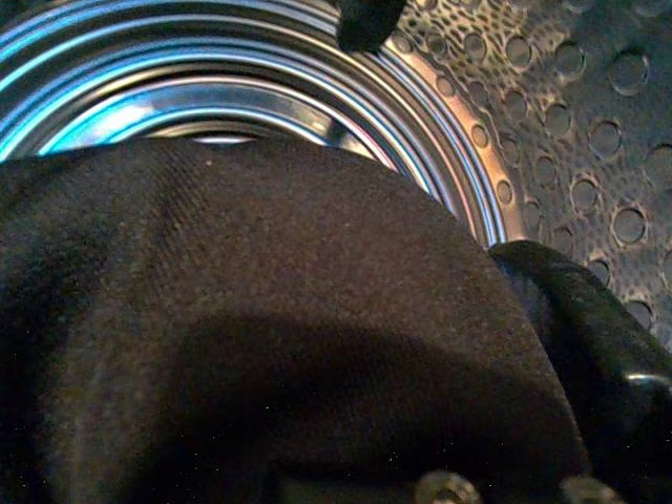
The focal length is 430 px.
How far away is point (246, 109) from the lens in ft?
1.454

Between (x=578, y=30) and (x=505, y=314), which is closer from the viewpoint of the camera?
(x=505, y=314)

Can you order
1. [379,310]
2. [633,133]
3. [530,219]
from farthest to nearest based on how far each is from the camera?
1. [530,219]
2. [633,133]
3. [379,310]

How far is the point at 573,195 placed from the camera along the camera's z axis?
351mm

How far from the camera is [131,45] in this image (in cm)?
38.6

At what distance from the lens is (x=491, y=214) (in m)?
0.441

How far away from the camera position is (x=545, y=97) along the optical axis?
0.352 meters

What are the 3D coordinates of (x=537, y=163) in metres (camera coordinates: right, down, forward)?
(0.181, -0.075, 0.383)

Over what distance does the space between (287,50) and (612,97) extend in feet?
0.950

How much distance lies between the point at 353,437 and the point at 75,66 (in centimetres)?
43.2

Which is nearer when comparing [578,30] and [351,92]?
[578,30]

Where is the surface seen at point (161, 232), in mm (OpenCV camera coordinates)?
(-24, -2, 57)

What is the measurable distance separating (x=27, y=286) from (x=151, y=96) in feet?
1.357

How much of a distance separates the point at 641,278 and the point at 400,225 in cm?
32.0

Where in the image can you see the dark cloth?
(263, 337)

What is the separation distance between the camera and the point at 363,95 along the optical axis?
17.36 inches

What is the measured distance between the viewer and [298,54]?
42.7 centimetres

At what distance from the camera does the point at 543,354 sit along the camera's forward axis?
61 mm
